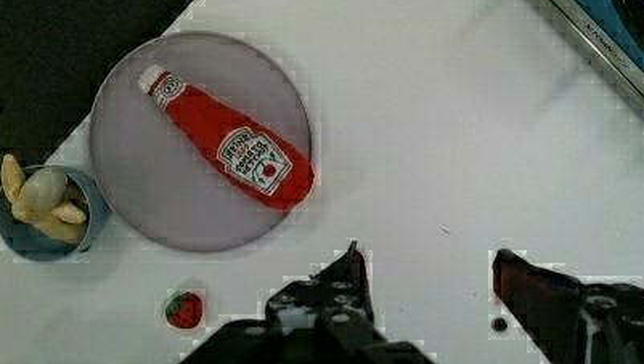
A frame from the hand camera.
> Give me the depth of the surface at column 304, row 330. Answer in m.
Approx. 0.11 m
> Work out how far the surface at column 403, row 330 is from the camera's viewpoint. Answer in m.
Approx. 0.57 m
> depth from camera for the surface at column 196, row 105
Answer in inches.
Approx. 21 in
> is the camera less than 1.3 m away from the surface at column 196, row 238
Yes
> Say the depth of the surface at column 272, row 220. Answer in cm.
Approx. 56 cm
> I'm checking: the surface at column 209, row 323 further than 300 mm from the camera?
Yes
